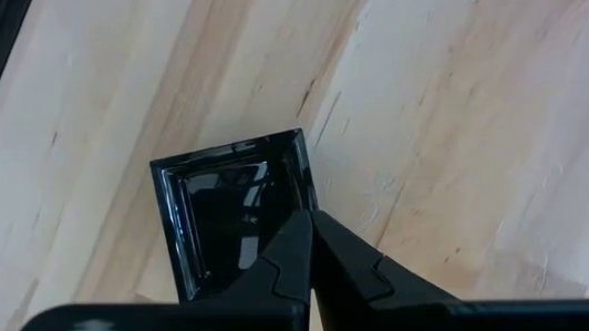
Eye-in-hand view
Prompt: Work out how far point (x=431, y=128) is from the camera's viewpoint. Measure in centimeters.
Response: 15.5 cm.

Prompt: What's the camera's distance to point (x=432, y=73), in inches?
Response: Approximately 6.1 in.

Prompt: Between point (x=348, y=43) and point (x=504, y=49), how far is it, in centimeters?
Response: Roughly 6.6 cm in a straight line.

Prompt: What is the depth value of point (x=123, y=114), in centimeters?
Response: Roughly 15.8 cm.

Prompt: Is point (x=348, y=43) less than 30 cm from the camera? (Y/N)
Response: Y

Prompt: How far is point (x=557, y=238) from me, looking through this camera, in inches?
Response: Maybe 6.0 in.

